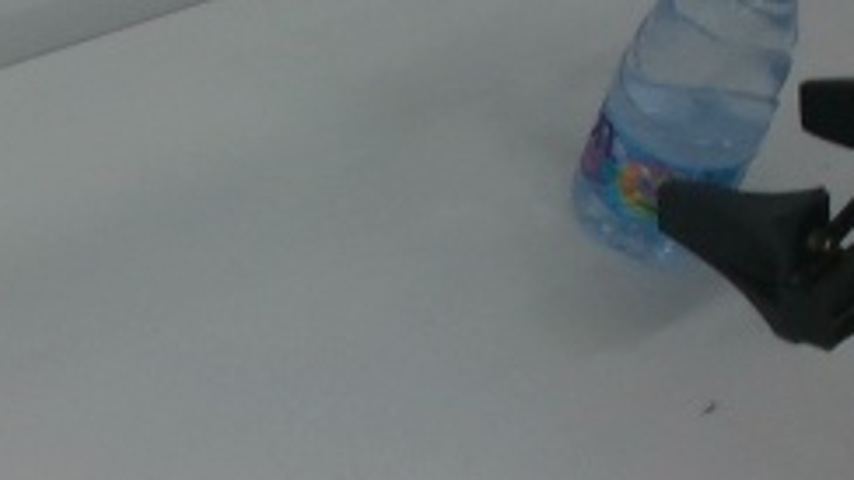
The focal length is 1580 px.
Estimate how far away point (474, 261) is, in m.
0.658
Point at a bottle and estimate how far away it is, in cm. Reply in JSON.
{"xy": [691, 89], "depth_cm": 61.5}
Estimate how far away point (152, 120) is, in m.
0.704
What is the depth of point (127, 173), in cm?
67.7
